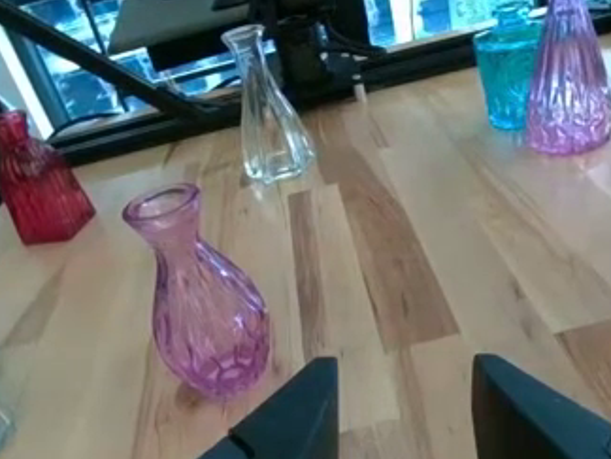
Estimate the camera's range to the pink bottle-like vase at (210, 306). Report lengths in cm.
30 cm
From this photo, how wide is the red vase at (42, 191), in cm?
6 cm
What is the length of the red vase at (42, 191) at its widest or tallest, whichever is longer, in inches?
5 in
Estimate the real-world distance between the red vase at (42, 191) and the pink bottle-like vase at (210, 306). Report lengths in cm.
32 cm
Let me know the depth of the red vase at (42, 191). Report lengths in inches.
21 in
